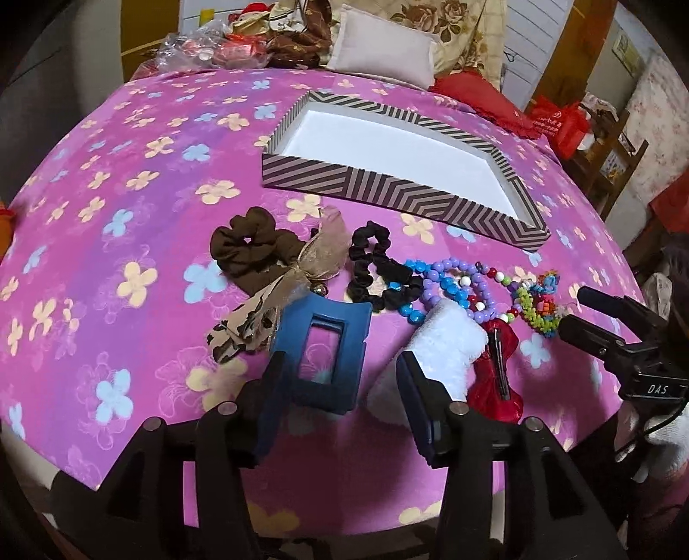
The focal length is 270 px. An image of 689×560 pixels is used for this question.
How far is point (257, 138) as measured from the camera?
0.286m

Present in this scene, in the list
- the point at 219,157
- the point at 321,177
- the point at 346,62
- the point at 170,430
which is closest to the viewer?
the point at 170,430

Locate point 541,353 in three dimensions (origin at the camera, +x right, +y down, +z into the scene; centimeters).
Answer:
(18.5, 6.1, 19.5)

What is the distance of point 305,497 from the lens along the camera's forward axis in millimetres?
115

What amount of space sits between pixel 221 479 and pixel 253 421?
0.080 feet

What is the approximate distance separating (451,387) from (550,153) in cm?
98.1

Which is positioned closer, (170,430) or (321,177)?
(170,430)

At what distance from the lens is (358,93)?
448 mm

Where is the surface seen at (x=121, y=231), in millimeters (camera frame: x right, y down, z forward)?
(-210, -55, 179)

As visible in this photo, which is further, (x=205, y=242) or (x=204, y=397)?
(x=205, y=242)

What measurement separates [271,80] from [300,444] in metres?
0.667

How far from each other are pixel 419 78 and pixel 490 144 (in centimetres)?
62.8

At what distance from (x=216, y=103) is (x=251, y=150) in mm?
220

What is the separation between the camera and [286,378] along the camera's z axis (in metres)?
0.104

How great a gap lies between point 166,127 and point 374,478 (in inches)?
19.56

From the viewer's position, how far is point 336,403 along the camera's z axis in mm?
132

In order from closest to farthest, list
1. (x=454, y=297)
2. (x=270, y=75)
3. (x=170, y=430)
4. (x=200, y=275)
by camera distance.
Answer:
(x=170, y=430), (x=200, y=275), (x=454, y=297), (x=270, y=75)

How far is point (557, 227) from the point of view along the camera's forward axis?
339 millimetres

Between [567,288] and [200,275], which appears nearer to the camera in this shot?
[200,275]

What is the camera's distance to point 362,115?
1.160 feet

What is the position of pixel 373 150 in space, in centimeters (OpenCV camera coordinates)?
(3.7, -18.1, 30.9)

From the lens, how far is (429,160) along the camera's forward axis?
32.7 cm

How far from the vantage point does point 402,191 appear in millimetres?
227
